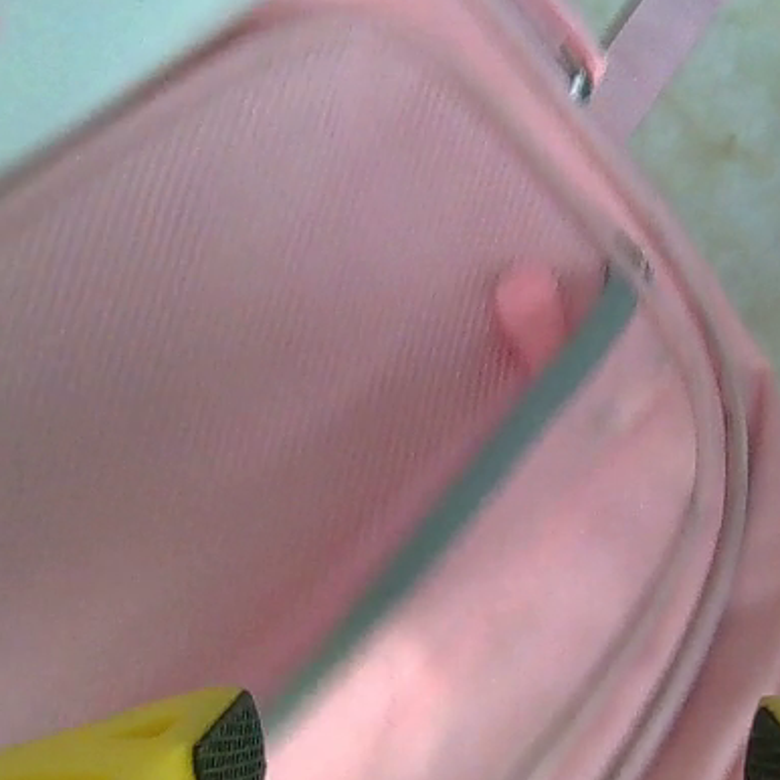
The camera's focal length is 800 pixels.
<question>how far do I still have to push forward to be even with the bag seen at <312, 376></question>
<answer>10.0 centimeters</answer>
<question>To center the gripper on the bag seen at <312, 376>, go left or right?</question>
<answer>Left</answer>
